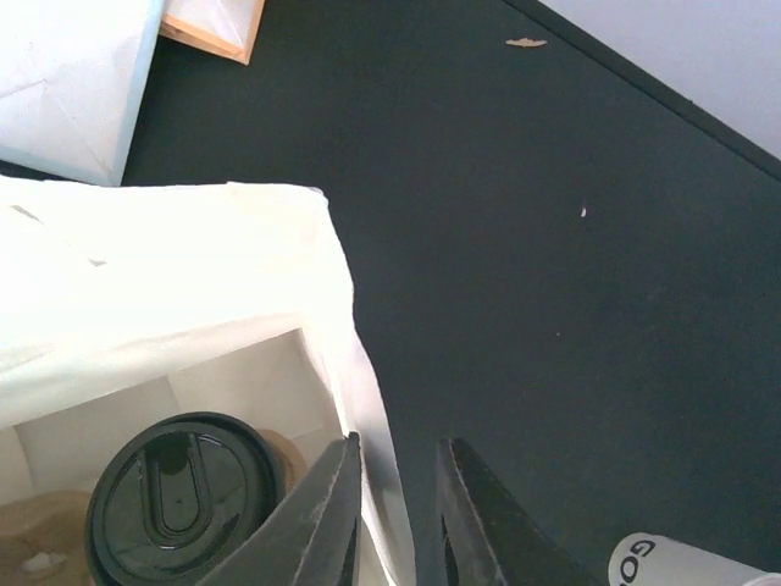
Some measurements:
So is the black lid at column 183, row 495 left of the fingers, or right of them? left
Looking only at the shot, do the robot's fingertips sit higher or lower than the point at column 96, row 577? higher
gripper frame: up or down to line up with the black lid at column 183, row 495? down
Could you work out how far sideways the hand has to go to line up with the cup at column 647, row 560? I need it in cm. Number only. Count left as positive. -19.1
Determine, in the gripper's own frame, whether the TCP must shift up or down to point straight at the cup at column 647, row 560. down
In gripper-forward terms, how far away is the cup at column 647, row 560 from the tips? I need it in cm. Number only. 16.4
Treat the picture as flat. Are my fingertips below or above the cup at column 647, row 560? above
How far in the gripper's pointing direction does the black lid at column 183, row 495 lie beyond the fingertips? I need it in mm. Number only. 80
